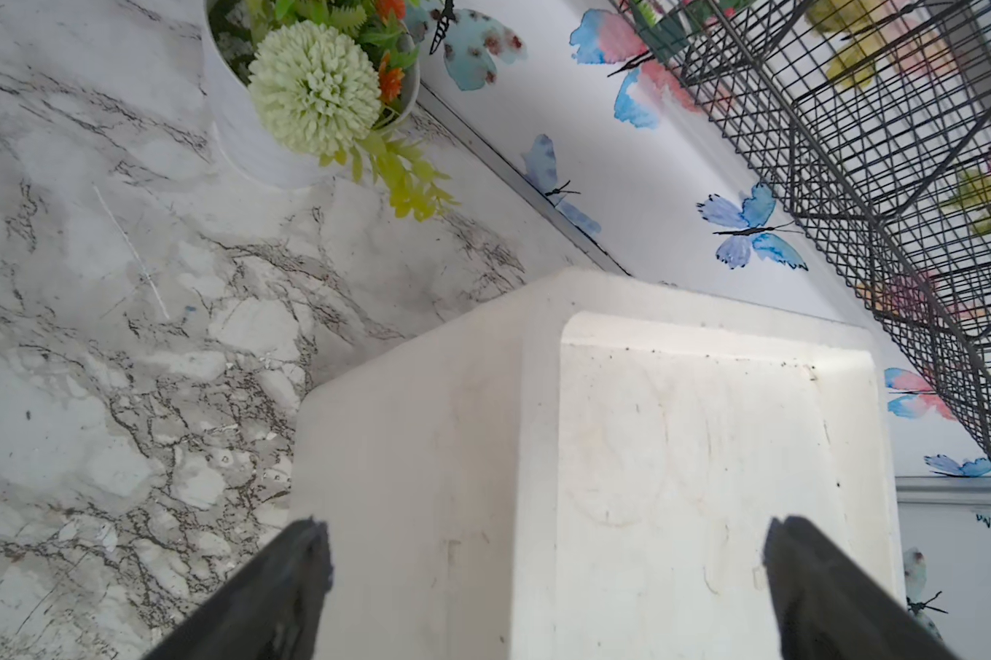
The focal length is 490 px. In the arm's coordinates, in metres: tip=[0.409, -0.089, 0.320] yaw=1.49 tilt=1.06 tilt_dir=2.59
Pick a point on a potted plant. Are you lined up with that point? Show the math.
Potted plant: at (310, 73)
Going straight down, the gripper lands at: (236, 511)
Error right in the image: about -0.039 m, after correcting for the viewing angle (in raw pixels, the point is right of the landing spot)
Error up in the image: about 0.191 m
Image right, in the arm's axes = (cos(yaw), sin(yaw)) = (cos(1.49), sin(1.49)) = (0.081, 0.997)
Image up, in the arm's axes = (-sin(yaw), cos(yaw)) = (-0.997, 0.081)
Move = error right * image right + error up * image up = -0.039 * (0.081, 0.997) + 0.191 * (-0.997, 0.081) = (-0.194, -0.023) m
Target = tip + move = (0.409, -0.089) + (-0.194, -0.023) = (0.215, -0.112) m
Length of the move = sqrt((-0.194)^2 + (-0.023)^2) = 0.195 m
Lined up (within 0.02 m)? 0.195 >= 0.02, so no
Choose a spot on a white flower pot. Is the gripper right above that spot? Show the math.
White flower pot: at (286, 170)
Going straight down, the gripper lands at: (236, 511)
Error right in the image: about -0.024 m, after correcting for the viewing angle (in raw pixels, the point is right of the landing spot)
Error up in the image: about 0.204 m
Image right, in the arm's axes = (cos(yaw), sin(yaw)) = (cos(1.49), sin(1.49)) = (0.081, 0.997)
Image up, in the arm's axes = (-sin(yaw), cos(yaw)) = (-0.997, 0.081)
Move = error right * image right + error up * image up = -0.024 * (0.081, 0.997) + 0.204 * (-0.997, 0.081) = (-0.205, -0.007) m
Target = tip + move = (0.409, -0.089) + (-0.205, -0.007) = (0.204, -0.096) m
Length of the move = sqrt((-0.205)^2 + (-0.007)^2) = 0.205 m
Lined up (within 0.02 m)? 0.205 >= 0.02, so no
